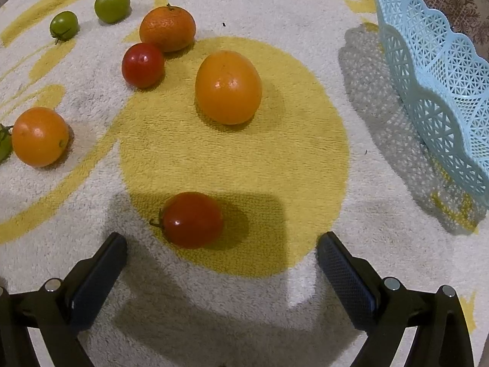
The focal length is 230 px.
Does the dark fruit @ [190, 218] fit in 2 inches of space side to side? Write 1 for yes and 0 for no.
1
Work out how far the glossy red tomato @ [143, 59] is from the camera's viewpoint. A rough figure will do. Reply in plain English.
Along the camera's viewing axis, the glossy red tomato @ [143, 59] is 5 inches out.
